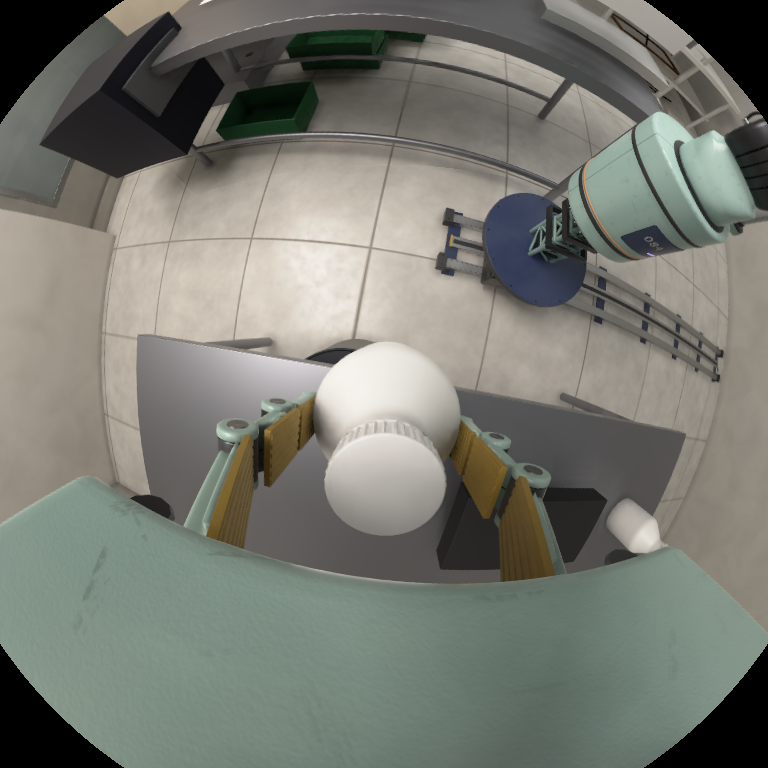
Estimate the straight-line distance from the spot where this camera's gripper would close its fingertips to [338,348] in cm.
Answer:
65.4

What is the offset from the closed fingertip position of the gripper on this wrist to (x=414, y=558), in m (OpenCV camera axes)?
(0.071, 0.376, 0.371)

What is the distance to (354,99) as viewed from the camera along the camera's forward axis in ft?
3.20

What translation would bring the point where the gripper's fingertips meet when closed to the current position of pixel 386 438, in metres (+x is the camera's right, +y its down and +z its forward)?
(0.000, -0.015, -0.094)

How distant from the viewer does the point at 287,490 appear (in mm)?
537

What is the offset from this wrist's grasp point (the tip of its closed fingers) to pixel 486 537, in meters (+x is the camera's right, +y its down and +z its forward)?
(0.190, 0.250, 0.244)

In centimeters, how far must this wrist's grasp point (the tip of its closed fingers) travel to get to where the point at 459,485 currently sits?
40.4

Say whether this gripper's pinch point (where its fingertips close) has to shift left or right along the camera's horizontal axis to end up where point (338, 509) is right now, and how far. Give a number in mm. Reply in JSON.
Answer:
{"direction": "left", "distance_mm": 20}

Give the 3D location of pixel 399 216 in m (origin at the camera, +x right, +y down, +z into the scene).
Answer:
(0.071, -0.768, 1.123)

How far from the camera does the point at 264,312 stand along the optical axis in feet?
3.97

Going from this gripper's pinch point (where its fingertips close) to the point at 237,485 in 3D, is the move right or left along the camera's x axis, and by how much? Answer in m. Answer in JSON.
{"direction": "left", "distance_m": 0.048}

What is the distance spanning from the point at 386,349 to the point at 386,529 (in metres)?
0.11

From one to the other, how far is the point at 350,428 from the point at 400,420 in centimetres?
2.9

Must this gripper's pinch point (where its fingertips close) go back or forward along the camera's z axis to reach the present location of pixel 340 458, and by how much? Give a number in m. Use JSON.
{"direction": "back", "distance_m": 0.093}

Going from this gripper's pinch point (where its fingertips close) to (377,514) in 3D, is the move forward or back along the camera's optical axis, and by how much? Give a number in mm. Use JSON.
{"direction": "back", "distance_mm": 88}

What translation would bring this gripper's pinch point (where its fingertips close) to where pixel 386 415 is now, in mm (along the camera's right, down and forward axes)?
(1, -19, -60)

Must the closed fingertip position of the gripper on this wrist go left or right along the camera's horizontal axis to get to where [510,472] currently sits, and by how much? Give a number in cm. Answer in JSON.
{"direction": "right", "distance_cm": 6.6}

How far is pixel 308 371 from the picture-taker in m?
0.49

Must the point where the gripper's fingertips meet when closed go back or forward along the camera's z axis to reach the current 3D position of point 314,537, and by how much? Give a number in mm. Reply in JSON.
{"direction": "forward", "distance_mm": 363}
